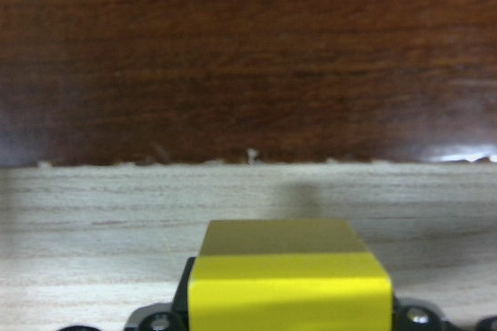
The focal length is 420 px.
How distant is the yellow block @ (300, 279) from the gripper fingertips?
62 mm

